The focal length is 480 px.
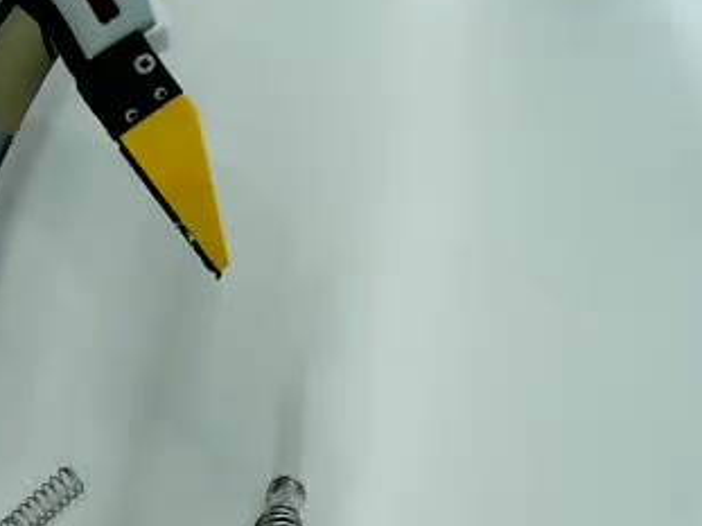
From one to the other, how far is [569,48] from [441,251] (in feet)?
0.67

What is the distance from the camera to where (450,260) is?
0.23 m

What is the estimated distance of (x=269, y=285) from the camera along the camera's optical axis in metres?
0.22

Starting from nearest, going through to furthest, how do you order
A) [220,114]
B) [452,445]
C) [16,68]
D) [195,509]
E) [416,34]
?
[195,509], [452,445], [220,114], [416,34], [16,68]

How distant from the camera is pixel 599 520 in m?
0.20

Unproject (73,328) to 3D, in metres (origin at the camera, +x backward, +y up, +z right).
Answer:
(-0.201, -0.029, -0.134)

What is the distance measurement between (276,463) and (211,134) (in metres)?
0.17

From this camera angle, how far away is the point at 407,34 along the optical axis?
28.0 centimetres

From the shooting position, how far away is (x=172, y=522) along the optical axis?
179 mm

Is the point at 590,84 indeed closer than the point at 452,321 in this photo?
No

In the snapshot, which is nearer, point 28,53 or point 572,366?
point 572,366

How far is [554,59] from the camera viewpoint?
0.29 meters

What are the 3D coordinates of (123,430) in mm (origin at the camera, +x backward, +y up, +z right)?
(-189, -75, -103)

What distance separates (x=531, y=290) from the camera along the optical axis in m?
0.23

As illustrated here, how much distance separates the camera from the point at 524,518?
0.646 feet

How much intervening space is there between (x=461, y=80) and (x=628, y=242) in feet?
0.45

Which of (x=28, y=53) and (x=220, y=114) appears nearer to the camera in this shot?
(x=220, y=114)

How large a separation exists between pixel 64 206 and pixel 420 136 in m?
0.20

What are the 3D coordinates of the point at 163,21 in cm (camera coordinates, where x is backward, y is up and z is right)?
(-10.8, 6.6, -4.6)

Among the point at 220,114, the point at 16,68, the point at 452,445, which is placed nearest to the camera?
the point at 452,445

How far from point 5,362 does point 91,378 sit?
5.3cm

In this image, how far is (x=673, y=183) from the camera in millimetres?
273

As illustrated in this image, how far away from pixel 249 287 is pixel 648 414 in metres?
0.23
